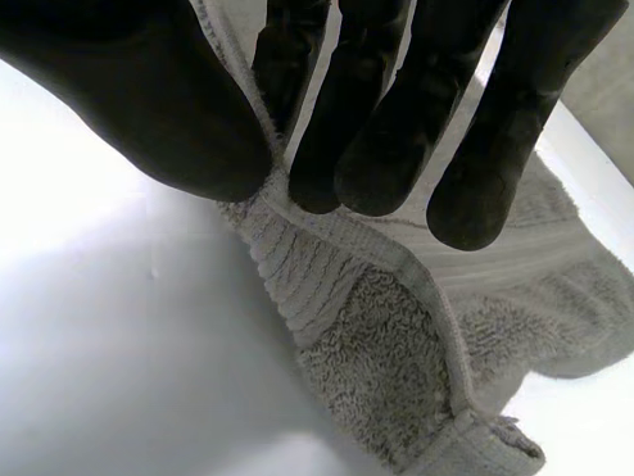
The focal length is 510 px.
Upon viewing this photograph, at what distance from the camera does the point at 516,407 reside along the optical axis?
0.801ft

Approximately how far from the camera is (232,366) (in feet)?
0.55

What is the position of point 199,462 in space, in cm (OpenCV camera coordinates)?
(-3.4, 6.5, 14.5)

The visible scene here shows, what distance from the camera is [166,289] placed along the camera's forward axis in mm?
171

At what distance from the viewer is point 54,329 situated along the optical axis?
0.474 ft

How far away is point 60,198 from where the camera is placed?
0.17m

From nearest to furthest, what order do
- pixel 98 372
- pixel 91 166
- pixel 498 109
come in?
pixel 498 109 → pixel 98 372 → pixel 91 166

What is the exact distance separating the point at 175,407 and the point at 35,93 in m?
0.13

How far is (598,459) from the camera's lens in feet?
0.83

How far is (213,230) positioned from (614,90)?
2.007 feet

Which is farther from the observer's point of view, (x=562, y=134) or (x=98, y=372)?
(x=562, y=134)

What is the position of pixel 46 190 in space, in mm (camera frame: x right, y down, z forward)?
(-92, -16, 169)

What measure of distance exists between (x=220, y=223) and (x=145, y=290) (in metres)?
0.04

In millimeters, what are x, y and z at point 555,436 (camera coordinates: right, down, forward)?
(116, 97, 245)

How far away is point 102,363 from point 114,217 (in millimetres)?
54

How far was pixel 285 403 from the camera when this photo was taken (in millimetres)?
171

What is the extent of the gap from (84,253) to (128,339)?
0.03 metres

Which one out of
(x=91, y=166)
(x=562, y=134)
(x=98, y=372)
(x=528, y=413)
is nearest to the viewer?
(x=98, y=372)

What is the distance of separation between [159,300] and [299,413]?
0.200ft

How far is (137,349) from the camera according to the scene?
15.4cm

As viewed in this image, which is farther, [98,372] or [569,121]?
[569,121]

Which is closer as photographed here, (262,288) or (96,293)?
(96,293)

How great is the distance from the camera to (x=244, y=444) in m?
0.15
